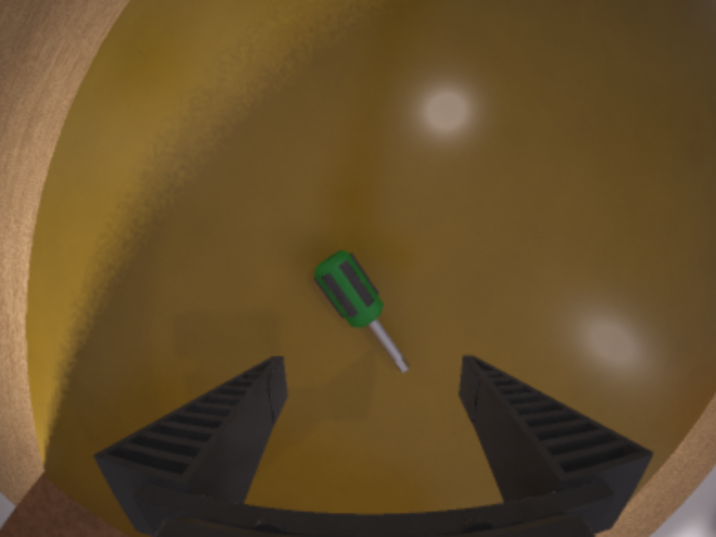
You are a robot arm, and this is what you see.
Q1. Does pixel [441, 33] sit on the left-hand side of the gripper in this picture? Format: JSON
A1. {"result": false}

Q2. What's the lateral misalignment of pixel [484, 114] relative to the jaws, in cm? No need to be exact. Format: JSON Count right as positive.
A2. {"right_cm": 7}

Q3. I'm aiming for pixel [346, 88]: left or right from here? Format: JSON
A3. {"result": "left"}

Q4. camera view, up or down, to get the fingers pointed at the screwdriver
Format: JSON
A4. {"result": "up"}

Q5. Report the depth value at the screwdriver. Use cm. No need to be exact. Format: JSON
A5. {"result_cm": 18}

